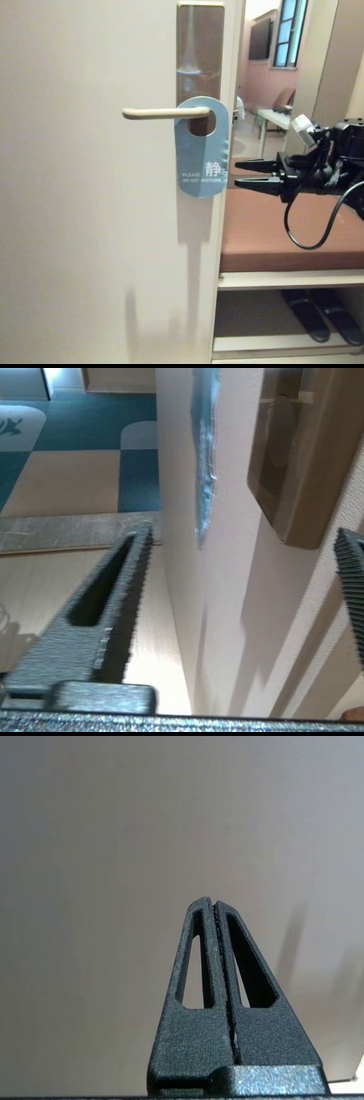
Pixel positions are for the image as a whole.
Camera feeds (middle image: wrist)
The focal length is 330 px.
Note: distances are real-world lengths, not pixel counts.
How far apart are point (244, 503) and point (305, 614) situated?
0.12 m

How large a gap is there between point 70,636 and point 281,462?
0.13 meters

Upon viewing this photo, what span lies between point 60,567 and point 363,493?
1342 millimetres

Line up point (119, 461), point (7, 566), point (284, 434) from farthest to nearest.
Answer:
point (119, 461) > point (7, 566) > point (284, 434)

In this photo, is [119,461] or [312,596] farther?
[119,461]

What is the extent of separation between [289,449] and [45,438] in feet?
7.69

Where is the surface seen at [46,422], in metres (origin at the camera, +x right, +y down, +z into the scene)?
(-0.934, -0.888, 2.376)

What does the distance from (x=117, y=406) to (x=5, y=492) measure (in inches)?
51.30

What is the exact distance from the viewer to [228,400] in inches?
11.77

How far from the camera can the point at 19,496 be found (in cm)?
170.6

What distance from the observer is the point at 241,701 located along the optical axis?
1.220 ft

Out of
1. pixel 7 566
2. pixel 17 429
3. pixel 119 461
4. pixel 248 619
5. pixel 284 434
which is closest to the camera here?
pixel 284 434

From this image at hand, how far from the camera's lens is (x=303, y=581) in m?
0.19

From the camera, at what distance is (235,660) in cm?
37.6

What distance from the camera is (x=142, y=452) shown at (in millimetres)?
2085

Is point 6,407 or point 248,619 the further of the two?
point 6,407

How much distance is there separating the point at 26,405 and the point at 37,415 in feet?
0.79

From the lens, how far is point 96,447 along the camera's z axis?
2119 mm

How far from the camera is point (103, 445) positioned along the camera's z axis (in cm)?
214.5

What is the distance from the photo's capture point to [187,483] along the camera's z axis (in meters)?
0.57

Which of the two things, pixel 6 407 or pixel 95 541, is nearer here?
pixel 95 541

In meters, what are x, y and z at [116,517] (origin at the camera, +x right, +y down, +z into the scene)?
(-0.296, -0.150, 1.558)

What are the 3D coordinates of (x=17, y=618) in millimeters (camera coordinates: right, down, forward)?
(-562, 236, 1182)
